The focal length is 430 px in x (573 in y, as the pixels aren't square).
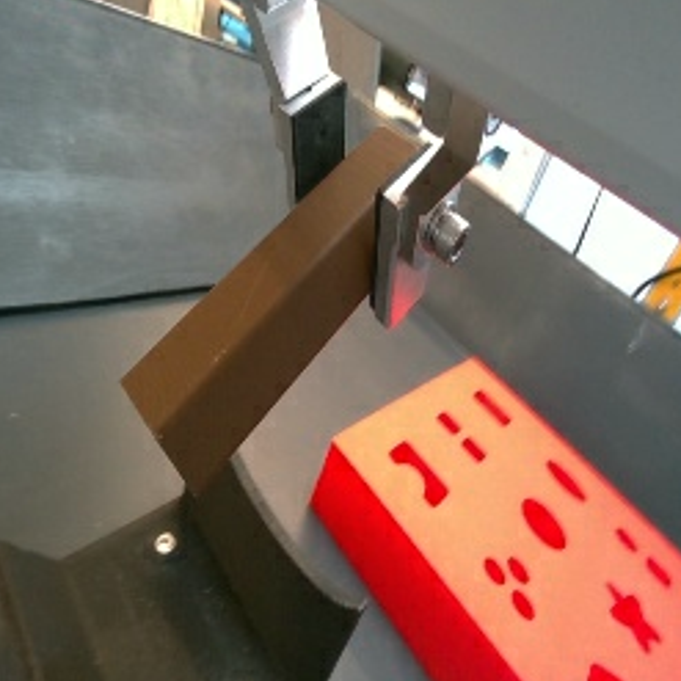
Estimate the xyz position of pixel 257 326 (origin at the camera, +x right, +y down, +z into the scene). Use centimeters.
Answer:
(-2.1, -0.3, 11.1)

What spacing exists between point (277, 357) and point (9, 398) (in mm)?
243

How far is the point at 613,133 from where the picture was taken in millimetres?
57

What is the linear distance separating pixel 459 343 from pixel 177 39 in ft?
1.42

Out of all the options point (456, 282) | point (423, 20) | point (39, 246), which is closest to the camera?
point (423, 20)

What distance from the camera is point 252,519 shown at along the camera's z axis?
221 mm

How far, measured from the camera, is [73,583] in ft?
0.68

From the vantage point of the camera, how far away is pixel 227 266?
1.479 ft

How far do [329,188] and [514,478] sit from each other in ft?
0.91

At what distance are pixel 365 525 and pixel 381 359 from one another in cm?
22.3

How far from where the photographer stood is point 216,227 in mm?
447

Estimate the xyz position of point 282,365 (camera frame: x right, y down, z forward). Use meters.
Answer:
(-0.017, 0.005, 0.123)

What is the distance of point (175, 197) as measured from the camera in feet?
1.36

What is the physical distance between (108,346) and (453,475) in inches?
10.68

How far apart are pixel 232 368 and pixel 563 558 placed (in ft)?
0.93

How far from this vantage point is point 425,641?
0.26m

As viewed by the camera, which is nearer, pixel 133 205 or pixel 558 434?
pixel 133 205

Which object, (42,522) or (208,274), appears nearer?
(42,522)

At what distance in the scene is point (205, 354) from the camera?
0.352ft

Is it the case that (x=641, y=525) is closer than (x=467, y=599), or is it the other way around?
(x=467, y=599)

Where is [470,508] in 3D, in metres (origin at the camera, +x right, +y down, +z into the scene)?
(0.088, 0.086, 0.294)

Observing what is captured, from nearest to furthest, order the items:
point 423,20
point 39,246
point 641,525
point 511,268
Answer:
point 423,20, point 39,246, point 641,525, point 511,268

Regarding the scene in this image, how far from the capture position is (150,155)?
40.2cm
